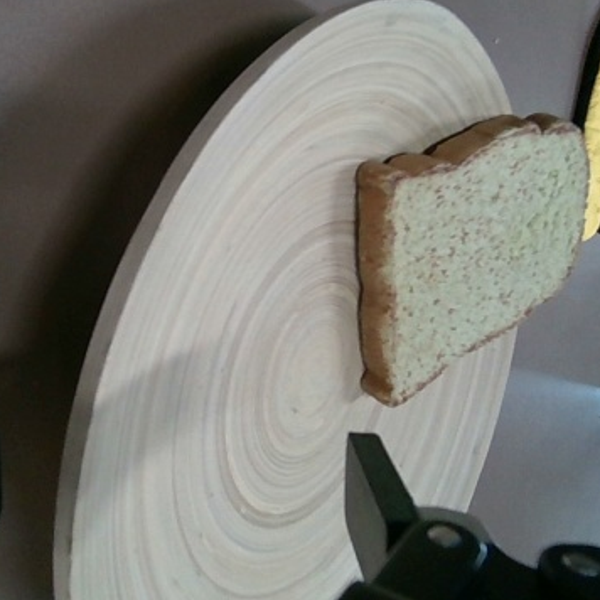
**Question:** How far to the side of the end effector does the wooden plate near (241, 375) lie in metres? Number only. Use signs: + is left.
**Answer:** -0.021

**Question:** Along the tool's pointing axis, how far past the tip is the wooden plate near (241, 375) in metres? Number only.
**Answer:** 0.079

